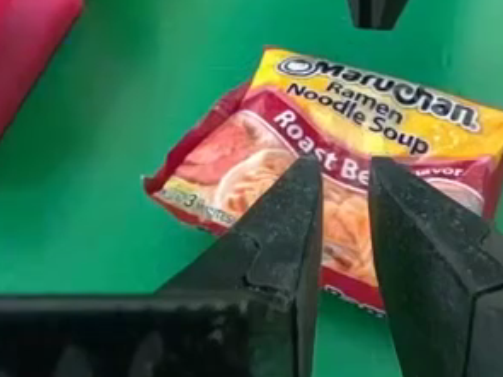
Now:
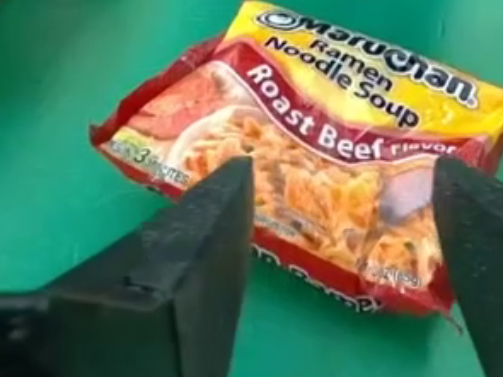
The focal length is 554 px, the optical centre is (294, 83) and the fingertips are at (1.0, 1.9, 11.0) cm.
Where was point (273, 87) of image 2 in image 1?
[298, 130]
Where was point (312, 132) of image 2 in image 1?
[335, 166]
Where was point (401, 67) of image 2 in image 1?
[409, 100]
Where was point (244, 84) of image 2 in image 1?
[272, 129]
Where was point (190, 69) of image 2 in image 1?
[223, 118]
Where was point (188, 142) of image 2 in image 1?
[229, 185]
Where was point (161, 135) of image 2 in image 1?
[205, 181]
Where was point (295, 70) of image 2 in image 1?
[315, 113]
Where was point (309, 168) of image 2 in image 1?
[335, 199]
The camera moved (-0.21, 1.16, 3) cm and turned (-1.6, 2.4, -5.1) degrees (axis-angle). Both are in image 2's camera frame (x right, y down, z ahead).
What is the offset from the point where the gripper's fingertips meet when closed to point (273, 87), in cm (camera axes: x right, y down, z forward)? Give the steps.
Match in image 1: (298, 130)
Lens distortion: small
Without the rotation = (298, 130) rotated by (1.6, -2.4, 5.1) degrees = (271, 114)
Disparity in y = 114 − 87 = 27 px
Pixels from centre = 114 − 83 = 31 px
Depth = (focal length × move down − pixels from centre × move ahead) ÷ disparity = (554 × 1.16 − 31 × 3) ÷ 27 = (642.64 − 93) ÷ 27 = 549.64 ÷ 27 = 20.4 cm
Right of the camera = (x − centre x) × depth ÷ focal length = (273 − 294) × 20.4 ÷ 554 = -0.8 cm
Down from the camera = (y − centre y) × depth ÷ focal length = (87 − 83) × 20.4 ÷ 554 = 0.1 cm
From the fingertips = (right, down, depth) − fingertips = (-0.8, 0.1, 20.4) − (1.0, 1.9, 11.0) = (-1.8, -1.8, 9.4) cm
Is that point where the fingertips would close? no
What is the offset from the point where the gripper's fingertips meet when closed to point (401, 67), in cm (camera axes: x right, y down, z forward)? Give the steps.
Match in image 1: (409, 100)
Lens distortion: small
Without the rotation = (409, 100) rotated by (1.6, -2.4, 5.1) degrees = (384, 94)
Disparity in y = 94 − 67 = 27 px
Pixels from centre = 94 − 83 = 11 px
Depth = (focal length × move down − pixels from centre × move ahead) ÷ disparity = (554 × 1.16 − 11 × 3) ÷ 27 = (642.64 − 33) ÷ 27 = 609.64 ÷ 27 = 22.6 cm
Right of the camera = (x − centre x) × depth ÷ focal length = (401 − 294) × 22.6 ÷ 554 = 4.4 cm
Down from the camera = (y − centre y) × depth ÷ focal length = (67 − 83) × 22.6 ÷ 554 = -0.7 cm
From the fingertips = (right, down, depth) − fingertips = (4.4, -0.7, 22.6) − (1.0, 1.9, 11.0) = (3.4, -2.6, 11.6) cm
Is that point where the fingertips would close? no
